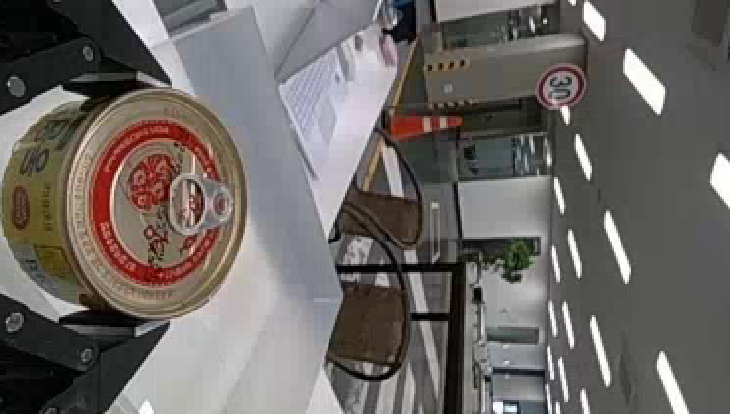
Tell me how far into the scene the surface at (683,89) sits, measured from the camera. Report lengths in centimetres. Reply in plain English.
The distance between the lens and the surface at (683,89) is 386.0 centimetres.
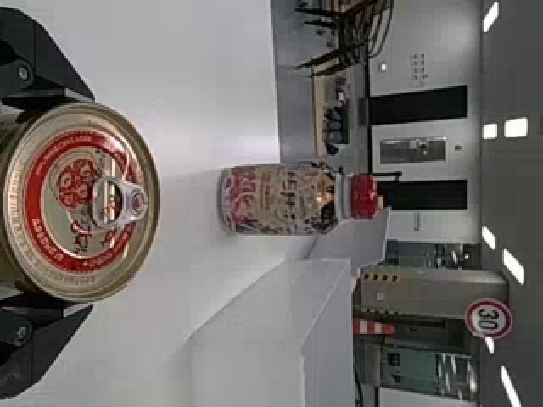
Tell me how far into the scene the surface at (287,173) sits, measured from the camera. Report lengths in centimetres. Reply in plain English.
The distance between the lens and the surface at (287,173) is 31.7 centimetres.
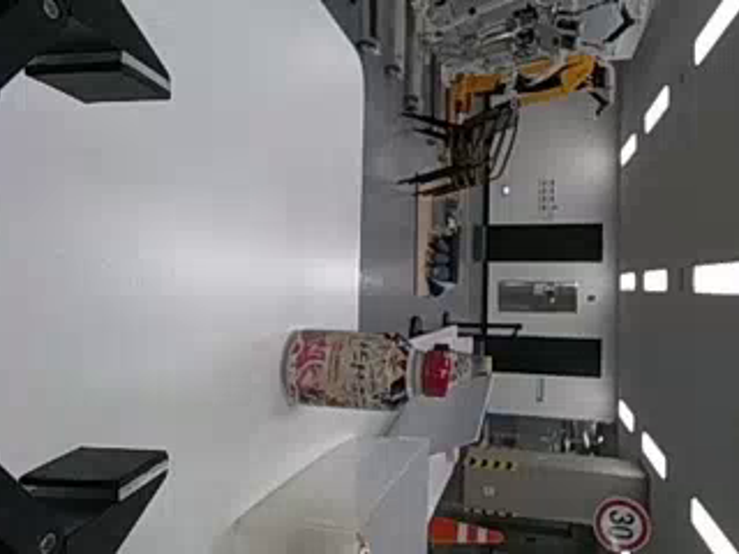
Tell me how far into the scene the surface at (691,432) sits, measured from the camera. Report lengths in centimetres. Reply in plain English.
The distance between the lens and the surface at (691,432) is 508.5 centimetres.
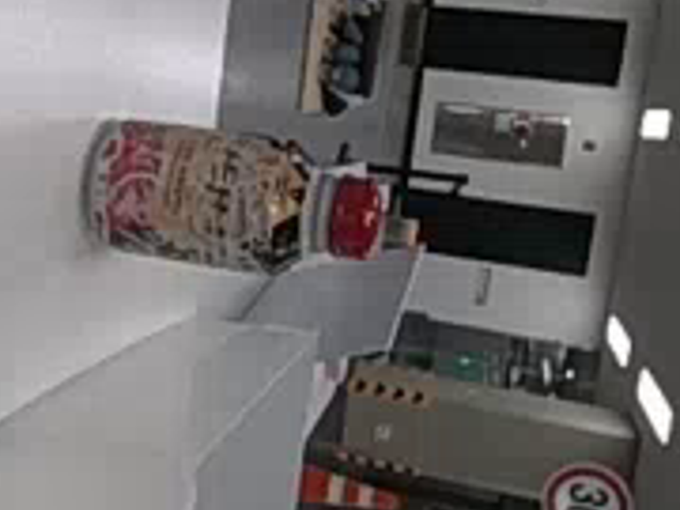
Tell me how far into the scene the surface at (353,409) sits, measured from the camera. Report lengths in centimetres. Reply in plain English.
The distance between the lens and the surface at (353,409) is 862.3 centimetres.
